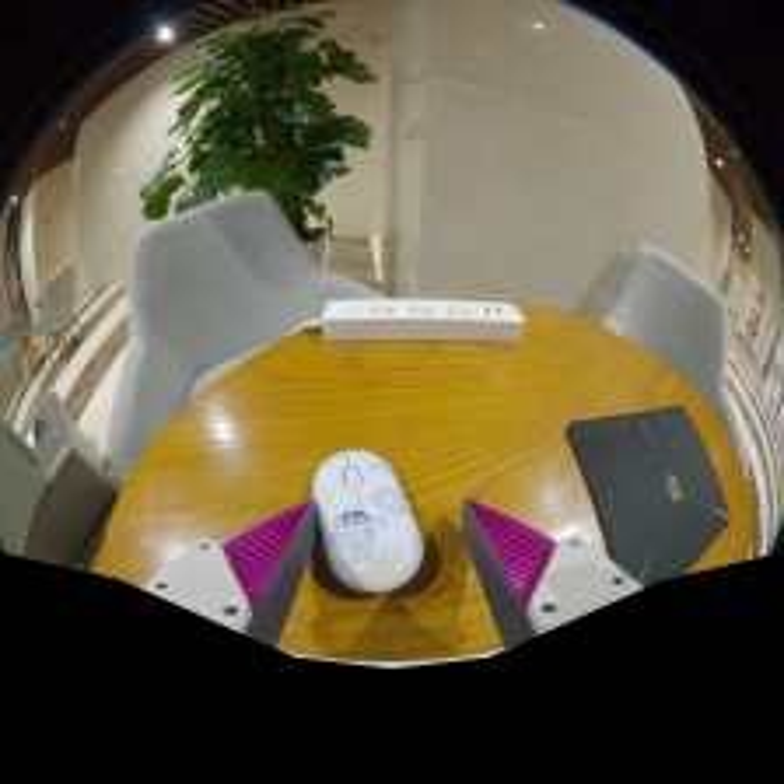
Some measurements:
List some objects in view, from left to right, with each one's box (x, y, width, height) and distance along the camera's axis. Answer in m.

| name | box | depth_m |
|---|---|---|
| gray chair | [108, 192, 274, 284] | 0.706 |
| white power strip | [322, 298, 203, 45] | 0.325 |

